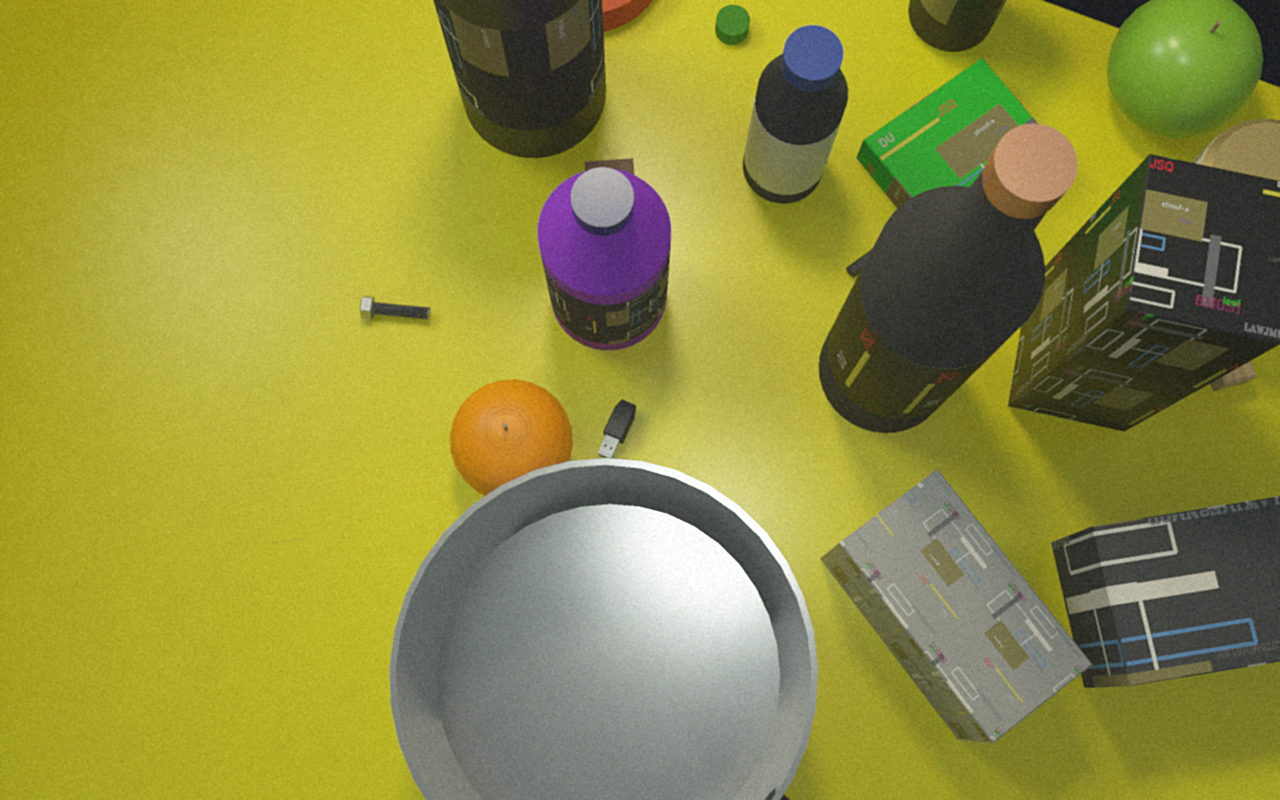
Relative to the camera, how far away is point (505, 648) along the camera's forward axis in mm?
729

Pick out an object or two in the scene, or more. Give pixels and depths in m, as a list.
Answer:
- bottle [945,286]: 0.553 m

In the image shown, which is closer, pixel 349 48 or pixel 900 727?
pixel 900 727

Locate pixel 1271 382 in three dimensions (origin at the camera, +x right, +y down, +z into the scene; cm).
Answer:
(36.6, -1.0, 76.8)

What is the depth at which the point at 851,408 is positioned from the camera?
2.416ft

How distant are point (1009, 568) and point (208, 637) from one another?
43.3 cm

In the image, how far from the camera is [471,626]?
73.1 cm

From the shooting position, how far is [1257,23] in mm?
1170

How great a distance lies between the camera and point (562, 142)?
0.785 m

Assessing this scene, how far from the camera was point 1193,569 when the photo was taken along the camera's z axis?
0.673 meters

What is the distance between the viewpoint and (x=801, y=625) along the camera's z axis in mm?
633

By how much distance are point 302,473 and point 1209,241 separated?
48.8 centimetres

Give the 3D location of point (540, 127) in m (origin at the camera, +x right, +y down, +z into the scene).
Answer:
(-0.057, -0.156, 0.757)

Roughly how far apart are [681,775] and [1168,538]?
28.3 cm

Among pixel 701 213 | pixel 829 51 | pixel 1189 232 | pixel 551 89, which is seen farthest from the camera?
pixel 701 213

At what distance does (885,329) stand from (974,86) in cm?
24.8

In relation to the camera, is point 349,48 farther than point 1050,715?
Yes

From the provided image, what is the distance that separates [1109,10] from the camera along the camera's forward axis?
1.235 m
